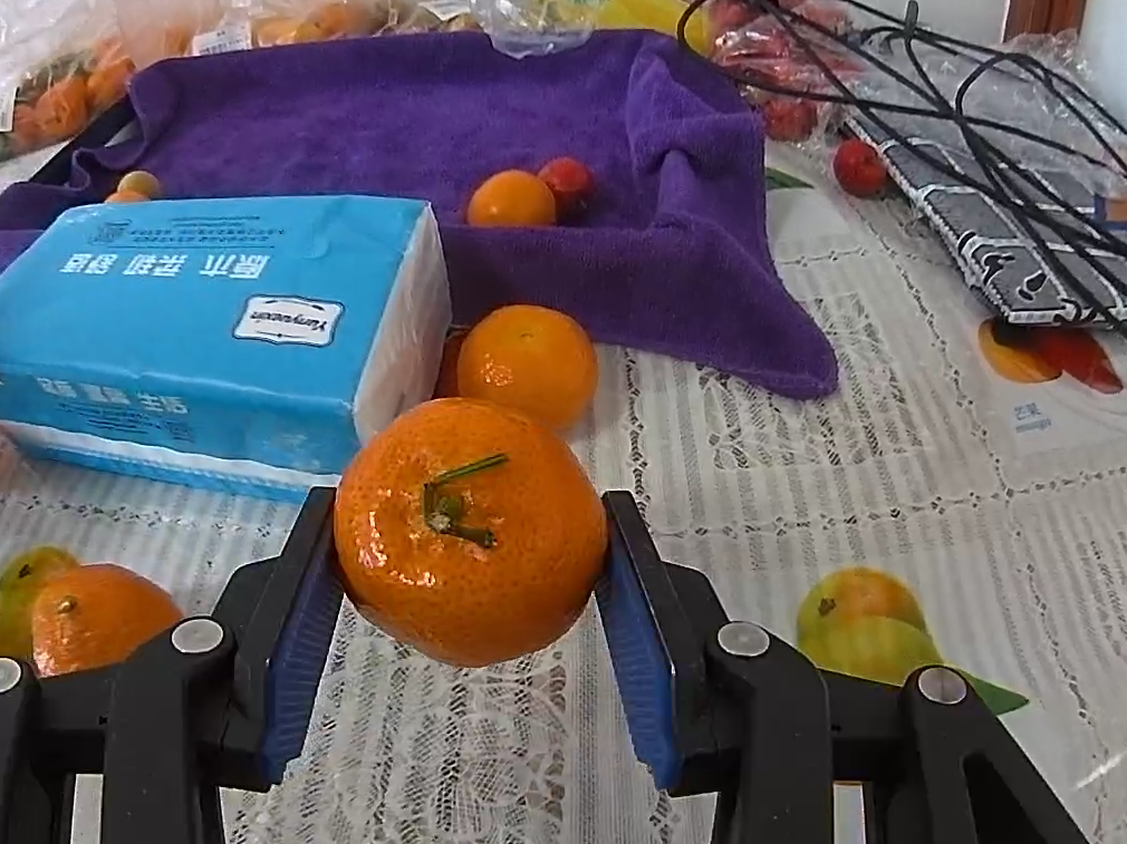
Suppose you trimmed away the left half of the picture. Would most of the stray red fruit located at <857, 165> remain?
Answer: yes
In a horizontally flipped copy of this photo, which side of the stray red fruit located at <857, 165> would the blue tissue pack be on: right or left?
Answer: right
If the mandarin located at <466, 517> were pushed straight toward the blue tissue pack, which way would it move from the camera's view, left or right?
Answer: left
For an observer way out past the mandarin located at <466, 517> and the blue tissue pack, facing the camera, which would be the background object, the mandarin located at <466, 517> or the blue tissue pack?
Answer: the mandarin
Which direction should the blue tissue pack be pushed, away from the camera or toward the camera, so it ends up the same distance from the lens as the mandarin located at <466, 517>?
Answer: toward the camera
